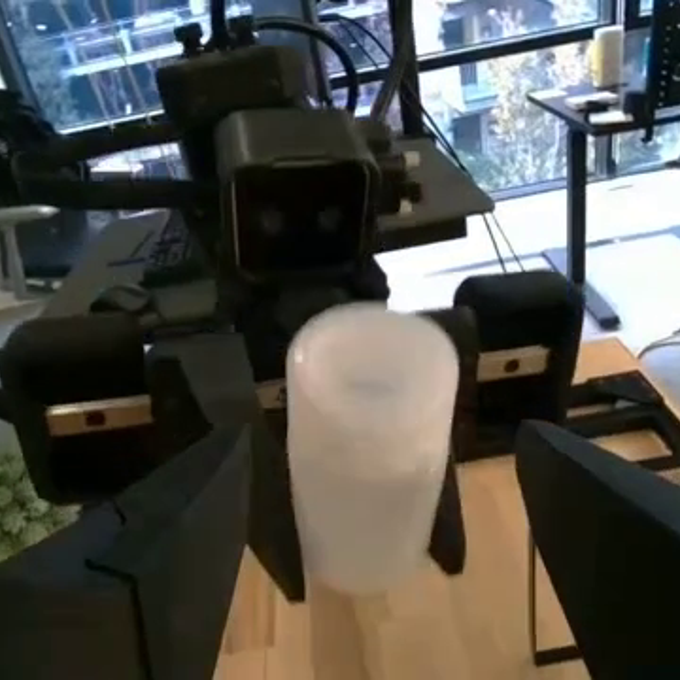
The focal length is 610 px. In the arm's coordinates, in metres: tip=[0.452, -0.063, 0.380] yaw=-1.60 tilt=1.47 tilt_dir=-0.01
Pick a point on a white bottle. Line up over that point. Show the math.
White bottle: at (373, 361)
Going straight down, the gripper lands at: (397, 444)
Gap right in the image ≈ -0.002 m
Gap up in the image ≈ 0.010 m
Image right, in the arm's axes = (cos(yaw), sin(yaw)) = (cos(-1.60), sin(-1.60)) = (-0.029, -1.000)
Image up, in the arm's axes = (-sin(yaw), cos(yaw)) = (1.000, -0.029)
Move = gap right × image right + gap up × image up = -0.002 × (-0.029, -1.000) + 0.010 × (1.000, -0.029) = (0.010, 0.002) m
New position = tip + move = (0.452, -0.063) + (0.010, 0.002) = (0.462, -0.061) m
Length of the move = √(0.010² + 0.002²) = 0.010 m
Lined up already (within 0.02 m)? 0.010 < 0.02, so yes
